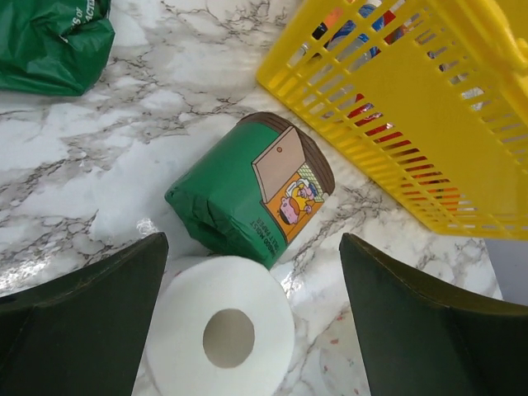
Ranked by vertical place in the image, with rank 1 nearest the top edge, which of the white roll at (223, 332) or the green-wrapped paper towel roll at (248, 197) has the lower-numbered rank?

the green-wrapped paper towel roll

If you crop this photo from the top edge downward, is the green-wrapped paper towel roll at (248, 197) the last of the two to be cut away, compared with the white roll at (223, 332)?

no

